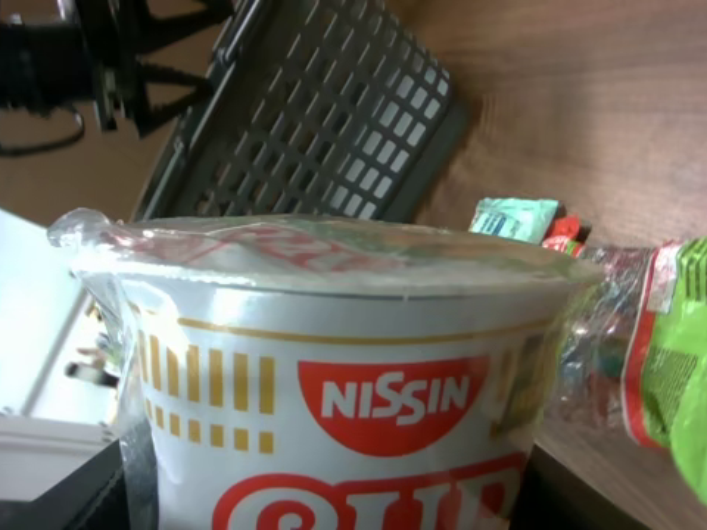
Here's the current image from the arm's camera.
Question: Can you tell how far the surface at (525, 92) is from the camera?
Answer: 20.5 in

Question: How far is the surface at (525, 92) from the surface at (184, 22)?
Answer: 14.4 in

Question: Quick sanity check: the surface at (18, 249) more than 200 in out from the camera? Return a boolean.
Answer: false

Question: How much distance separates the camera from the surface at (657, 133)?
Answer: 14.6 in

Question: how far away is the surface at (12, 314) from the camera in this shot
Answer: 90.4 in

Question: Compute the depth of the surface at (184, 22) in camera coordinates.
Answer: 11.9 in

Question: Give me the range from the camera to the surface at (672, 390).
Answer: 10.4 in

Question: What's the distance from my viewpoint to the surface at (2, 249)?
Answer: 86.6 in

